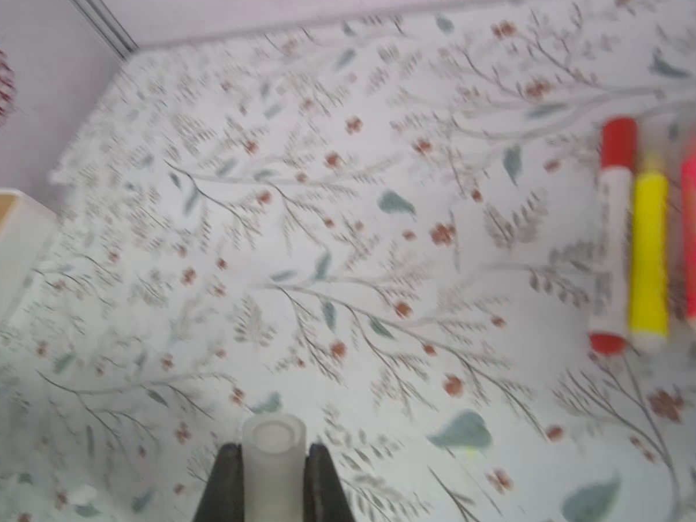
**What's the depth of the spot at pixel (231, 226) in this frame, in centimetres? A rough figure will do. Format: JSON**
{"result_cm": 37}

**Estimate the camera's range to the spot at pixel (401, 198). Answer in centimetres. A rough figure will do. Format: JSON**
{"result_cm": 33}

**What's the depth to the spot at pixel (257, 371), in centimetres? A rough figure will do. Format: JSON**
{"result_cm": 30}

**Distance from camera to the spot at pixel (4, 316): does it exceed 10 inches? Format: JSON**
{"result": true}

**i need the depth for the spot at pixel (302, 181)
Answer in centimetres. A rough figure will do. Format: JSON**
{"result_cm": 37}

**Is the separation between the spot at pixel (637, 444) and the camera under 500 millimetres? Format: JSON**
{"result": true}

